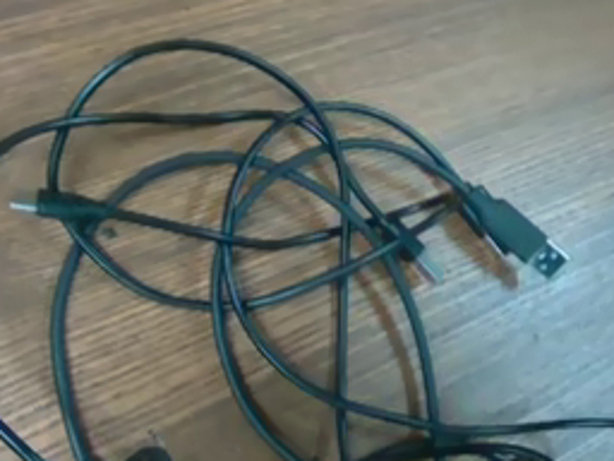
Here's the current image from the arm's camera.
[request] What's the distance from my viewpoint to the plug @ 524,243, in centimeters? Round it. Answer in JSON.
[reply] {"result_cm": 32}
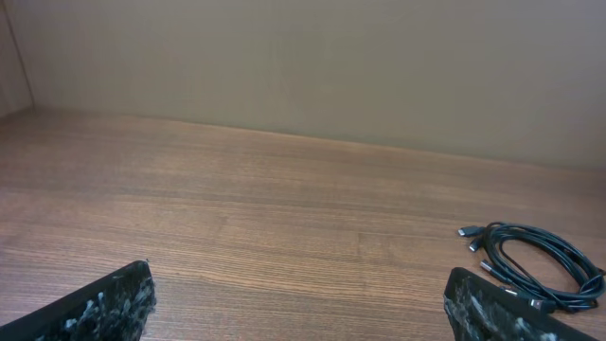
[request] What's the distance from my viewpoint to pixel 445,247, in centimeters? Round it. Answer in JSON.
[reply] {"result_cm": 38}
